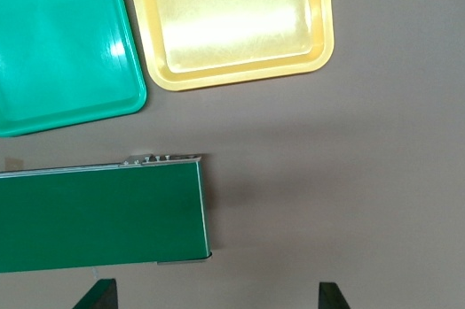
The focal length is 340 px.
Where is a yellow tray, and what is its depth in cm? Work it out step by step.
Pixel: (227, 17)
Edges: (138, 21), (330, 7)
Apparent size = √((330 - 138)² + (21 - 7)²) = 193 px
True size ≈ 26.5 cm
Distance from the camera = focal length · true size / apparent size = 340 · 26.5 / 193 = 46.7 cm
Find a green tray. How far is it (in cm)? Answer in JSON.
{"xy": [48, 57], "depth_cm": 50.5}
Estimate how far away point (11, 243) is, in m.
0.504
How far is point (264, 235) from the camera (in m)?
0.583
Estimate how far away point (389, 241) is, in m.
0.588
